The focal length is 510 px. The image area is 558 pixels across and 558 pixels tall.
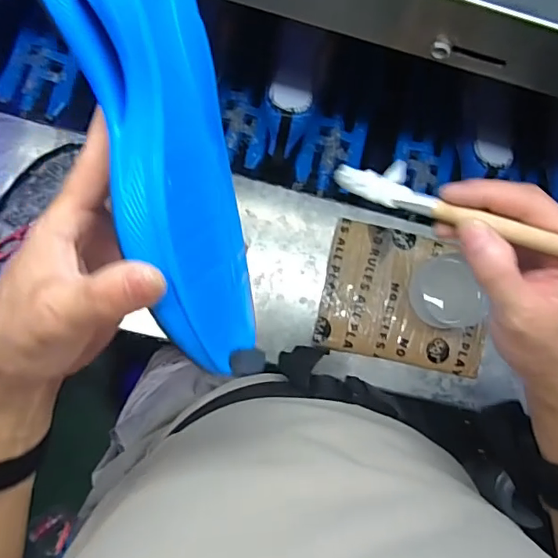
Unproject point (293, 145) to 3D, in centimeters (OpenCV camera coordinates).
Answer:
(2.5, -19.0, 72.5)

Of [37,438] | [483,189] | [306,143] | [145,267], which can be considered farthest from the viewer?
[306,143]

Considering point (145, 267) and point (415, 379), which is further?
point (415, 379)

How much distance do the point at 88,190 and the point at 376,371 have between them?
49.9 centimetres

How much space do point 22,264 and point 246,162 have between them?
20.50 inches

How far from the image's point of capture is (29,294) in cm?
25.9

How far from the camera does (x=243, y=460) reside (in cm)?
33.2

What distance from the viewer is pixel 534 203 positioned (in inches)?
10.24

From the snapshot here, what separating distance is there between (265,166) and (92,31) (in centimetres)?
53.5

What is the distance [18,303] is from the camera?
262mm

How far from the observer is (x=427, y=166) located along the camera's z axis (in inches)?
30.32

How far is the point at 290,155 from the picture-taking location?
746 mm

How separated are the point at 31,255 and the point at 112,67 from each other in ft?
0.34

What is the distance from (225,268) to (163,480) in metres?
0.13

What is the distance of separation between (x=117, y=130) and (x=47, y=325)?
0.10 meters

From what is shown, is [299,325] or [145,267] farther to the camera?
[299,325]

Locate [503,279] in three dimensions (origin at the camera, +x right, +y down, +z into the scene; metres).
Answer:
(0.118, 0.000, 0.258)

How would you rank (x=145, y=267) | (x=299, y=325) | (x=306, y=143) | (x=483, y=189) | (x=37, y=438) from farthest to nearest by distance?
(x=306, y=143) → (x=299, y=325) → (x=37, y=438) → (x=483, y=189) → (x=145, y=267)

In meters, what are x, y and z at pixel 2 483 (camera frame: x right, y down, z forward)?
(-0.157, 0.117, 0.314)

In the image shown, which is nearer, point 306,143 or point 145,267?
point 145,267

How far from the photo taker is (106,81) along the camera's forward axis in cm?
24.1

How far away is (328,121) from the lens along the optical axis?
0.78m

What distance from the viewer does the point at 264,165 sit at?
75.9 cm
